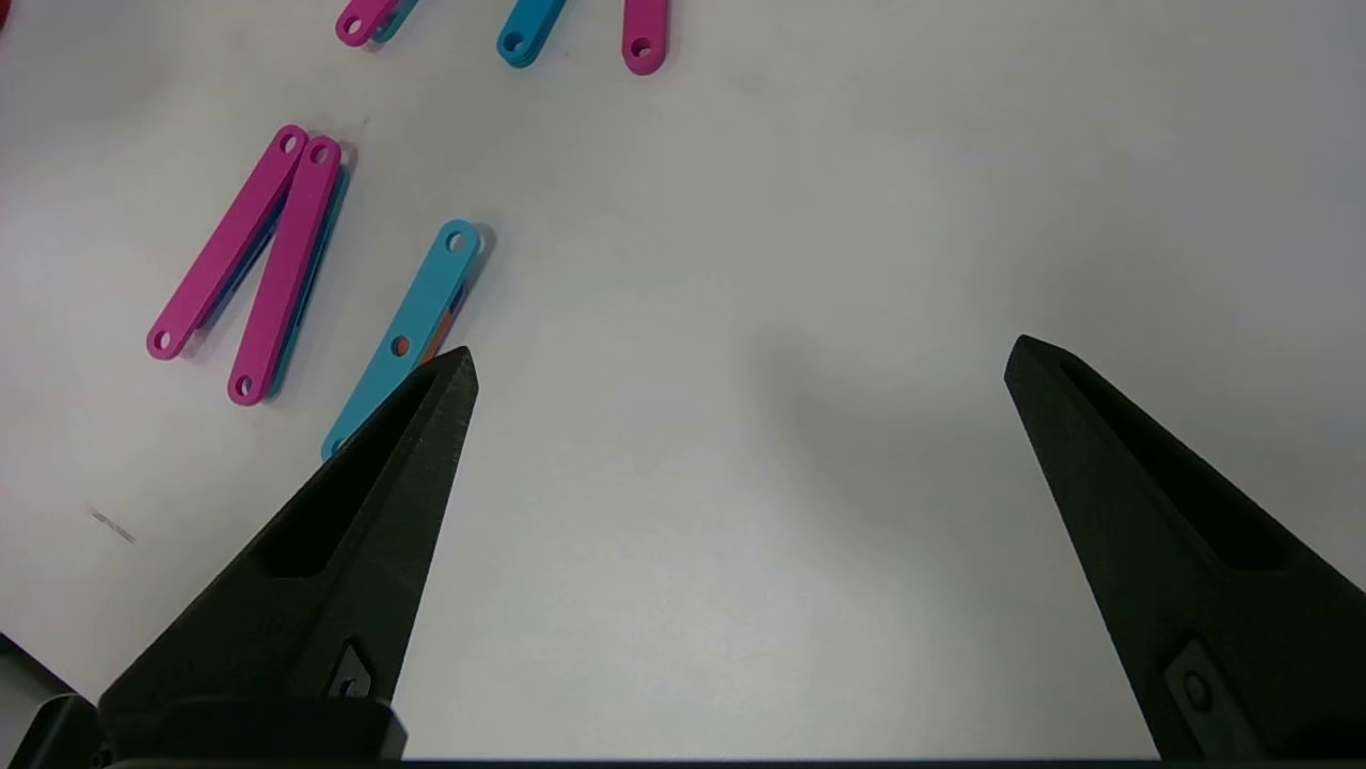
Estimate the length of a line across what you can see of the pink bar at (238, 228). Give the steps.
True span ≈ 12.9 cm
Endpoints: (156, 357), (302, 130)
Span in the image = √((302 - 156)² + (357 - 130)²) = 270 px
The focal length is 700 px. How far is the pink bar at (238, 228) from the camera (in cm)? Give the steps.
Distance = focal length · true span / span in the image = 700 · 12.9 / 270 = 33.4 cm
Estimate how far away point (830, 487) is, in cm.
24.9
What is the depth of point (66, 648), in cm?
33.0
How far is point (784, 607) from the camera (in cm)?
24.6
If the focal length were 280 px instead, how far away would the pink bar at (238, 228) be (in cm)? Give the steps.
Distance = focal length · true span / span in the image = 280 · 12.9 / 270 = 13.4 cm
